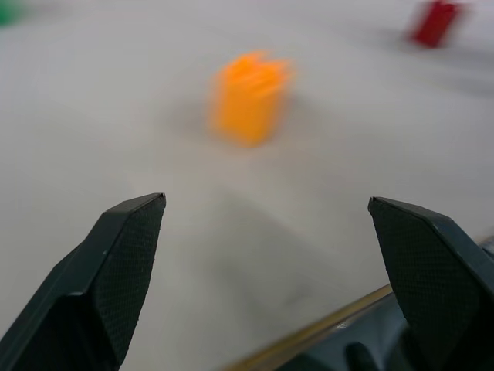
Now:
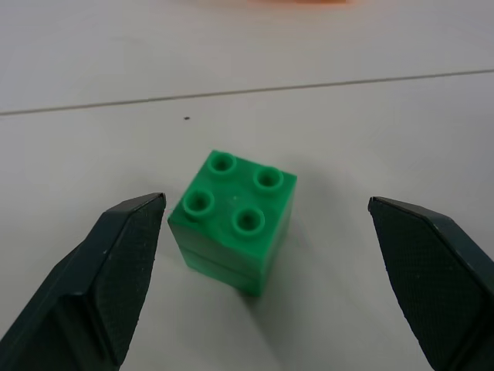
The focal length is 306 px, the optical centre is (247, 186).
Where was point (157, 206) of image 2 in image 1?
on the gripper
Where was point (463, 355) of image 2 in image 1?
on the gripper
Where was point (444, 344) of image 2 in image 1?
on the gripper
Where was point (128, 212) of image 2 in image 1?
on the gripper
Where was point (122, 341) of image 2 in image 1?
on the gripper
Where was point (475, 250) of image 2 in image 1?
on the gripper
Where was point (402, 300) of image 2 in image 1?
on the gripper
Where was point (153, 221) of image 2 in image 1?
on the gripper
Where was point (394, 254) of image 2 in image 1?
on the gripper
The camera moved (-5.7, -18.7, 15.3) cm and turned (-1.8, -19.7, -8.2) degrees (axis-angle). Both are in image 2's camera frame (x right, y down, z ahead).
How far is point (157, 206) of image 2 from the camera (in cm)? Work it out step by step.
In image 1: it moves with the camera, so can't triangulate
Depth ≈ 9.9 cm
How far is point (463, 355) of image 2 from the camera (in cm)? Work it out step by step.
In image 1: it moves with the camera, so can't triangulate
Depth ≈ 6.1 cm
